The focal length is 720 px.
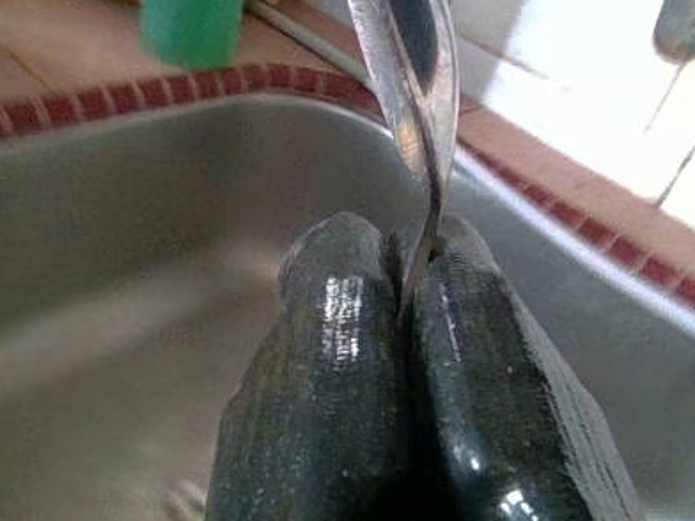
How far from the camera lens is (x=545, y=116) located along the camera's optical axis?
467mm

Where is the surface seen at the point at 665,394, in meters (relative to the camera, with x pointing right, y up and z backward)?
(0.163, -0.068, -0.379)

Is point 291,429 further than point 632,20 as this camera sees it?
No

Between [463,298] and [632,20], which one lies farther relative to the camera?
[632,20]

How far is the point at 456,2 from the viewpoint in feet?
1.575

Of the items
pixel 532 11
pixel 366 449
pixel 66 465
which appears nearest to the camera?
pixel 366 449

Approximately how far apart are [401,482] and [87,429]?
37.5cm

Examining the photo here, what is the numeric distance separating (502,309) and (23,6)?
1.453 feet

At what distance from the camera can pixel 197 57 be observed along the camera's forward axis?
413 mm

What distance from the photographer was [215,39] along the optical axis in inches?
16.13

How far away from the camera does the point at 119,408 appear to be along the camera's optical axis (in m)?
0.413

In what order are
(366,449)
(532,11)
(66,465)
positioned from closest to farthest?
(366,449)
(66,465)
(532,11)

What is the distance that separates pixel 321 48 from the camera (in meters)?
0.478

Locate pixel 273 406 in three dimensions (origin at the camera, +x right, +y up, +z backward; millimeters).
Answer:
(-6, -12, -62)

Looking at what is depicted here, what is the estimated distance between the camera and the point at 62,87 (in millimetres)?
358

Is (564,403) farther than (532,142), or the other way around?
(532,142)

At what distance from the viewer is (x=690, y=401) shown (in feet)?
1.215

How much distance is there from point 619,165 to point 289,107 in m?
0.211

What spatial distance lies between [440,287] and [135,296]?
1.329 feet

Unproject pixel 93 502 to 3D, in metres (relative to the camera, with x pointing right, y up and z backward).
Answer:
(-0.130, -0.123, -0.369)

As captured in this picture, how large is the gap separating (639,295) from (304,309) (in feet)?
1.100

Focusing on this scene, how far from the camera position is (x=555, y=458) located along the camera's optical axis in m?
0.059

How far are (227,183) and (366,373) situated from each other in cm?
40.9
